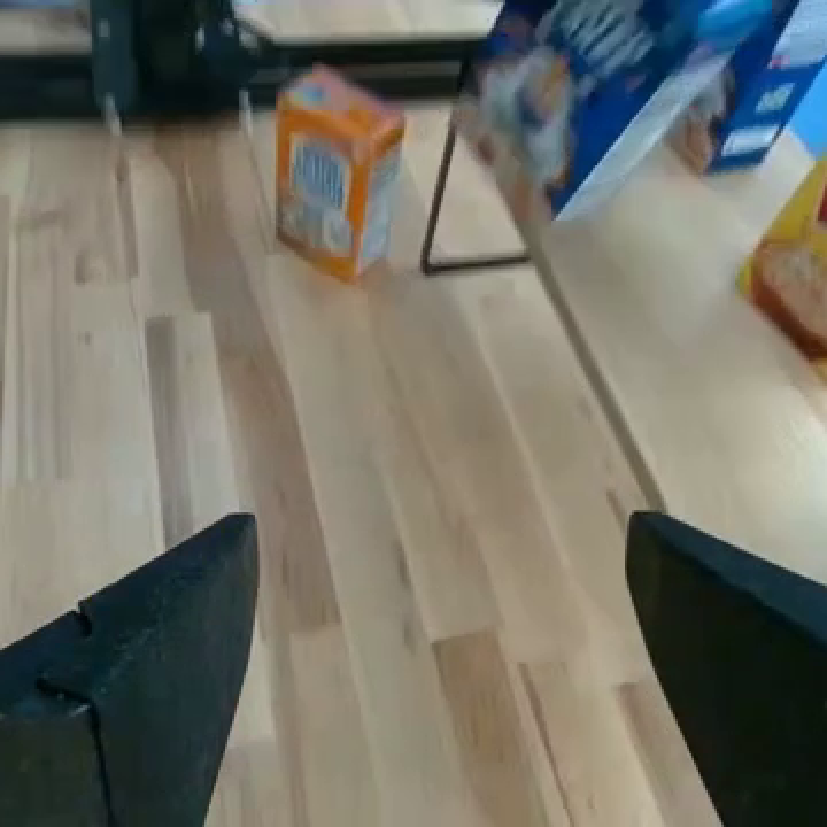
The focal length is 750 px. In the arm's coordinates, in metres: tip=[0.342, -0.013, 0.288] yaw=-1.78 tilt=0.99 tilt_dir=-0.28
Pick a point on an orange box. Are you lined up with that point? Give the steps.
Orange box: pixel (338, 129)
Where the gripper would land, going straight down: (344, 821)
Offset right in the image ~ -0.021 m
Offset up in the image ~ 0.354 m
Image right, in the arm's axes = (cos(yaw), sin(yaw)) = (cos(-1.78), sin(-1.78)) = (-0.208, -0.978)
Image up, in the arm's axes = (-sin(yaw), cos(yaw)) = (0.978, -0.208)
Move = offset right * image right + offset up * image up = -0.021 * (-0.208, -0.978) + 0.354 * (0.978, -0.208) = (0.351, -0.053) m
New position = tip + move = (0.342, -0.013) + (0.351, -0.053) = (0.693, -0.066) m
Distance to move = sqrt(0.351**2 + (-0.053)**2) = 0.355 m
Lined up (within 0.02 m)? 0.355 >= 0.02, so no
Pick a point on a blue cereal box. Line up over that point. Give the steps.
Blue cereal box: pixel (593, 67)
Where the gripper would land, going straight down: (344, 821)
Offset right in the image ~ 0.074 m
Offset up in the image ~ 0.222 m
Image right, in the arm's axes = (cos(yaw), sin(yaw)) = (cos(-1.78), sin(-1.78)) = (-0.208, -0.978)
Image up, in the arm's axes = (-sin(yaw), cos(yaw)) = (0.978, -0.208)
Move = offset right * image right + offset up * image up = 0.074 * (-0.208, -0.978) + 0.222 * (0.978, -0.208) = (0.202, -0.119) m
New position = tip + move = (0.342, -0.013) + (0.202, -0.119) = (0.544, -0.132) m
Distance to move = sqrt(0.202**2 + (-0.119)**2) = 0.234 m
Lined up to begin with (within 0.02 m)? 0.234 >= 0.02, so no
